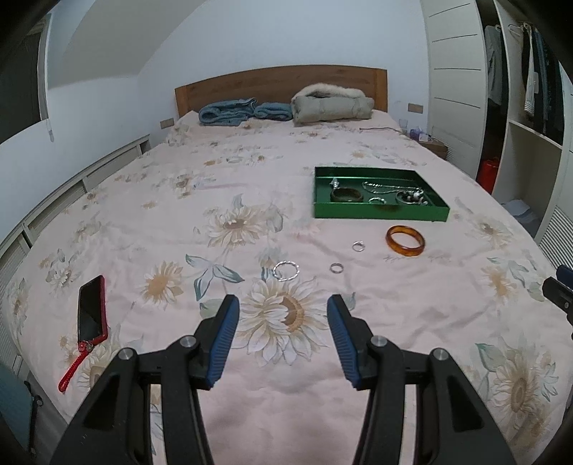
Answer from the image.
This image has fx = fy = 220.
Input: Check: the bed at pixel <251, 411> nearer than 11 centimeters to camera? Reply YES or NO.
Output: NO
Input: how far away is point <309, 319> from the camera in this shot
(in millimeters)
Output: 253 millimeters
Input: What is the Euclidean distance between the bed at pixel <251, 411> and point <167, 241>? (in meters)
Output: 0.350 meters
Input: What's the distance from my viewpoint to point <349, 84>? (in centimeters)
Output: 142.7 centimeters
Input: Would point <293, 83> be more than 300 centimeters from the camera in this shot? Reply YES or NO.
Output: NO
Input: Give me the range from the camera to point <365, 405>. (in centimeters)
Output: 16.4 centimeters
